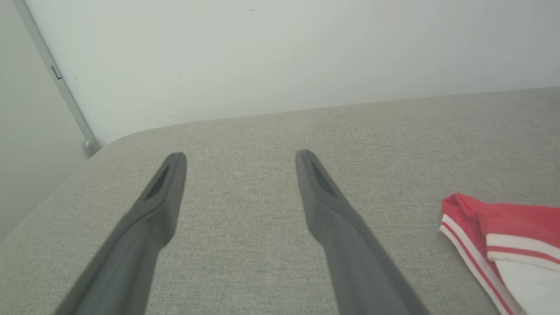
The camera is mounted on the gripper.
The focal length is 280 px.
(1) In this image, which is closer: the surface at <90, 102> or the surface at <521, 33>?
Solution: surface at <521, 33>
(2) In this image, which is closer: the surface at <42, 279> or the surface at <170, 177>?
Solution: surface at <170, 177>
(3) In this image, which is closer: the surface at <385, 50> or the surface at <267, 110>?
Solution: surface at <385, 50>
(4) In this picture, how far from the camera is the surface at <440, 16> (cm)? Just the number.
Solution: 57.1
